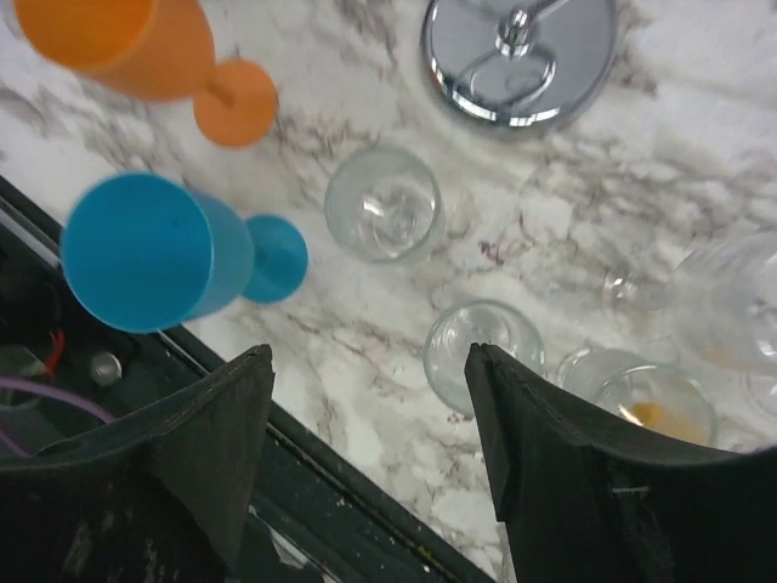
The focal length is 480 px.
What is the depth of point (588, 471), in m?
0.063
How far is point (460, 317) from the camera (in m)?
0.382
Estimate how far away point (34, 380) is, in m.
0.425
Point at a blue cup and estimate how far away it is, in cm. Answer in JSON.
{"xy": [154, 252], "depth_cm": 28.7}
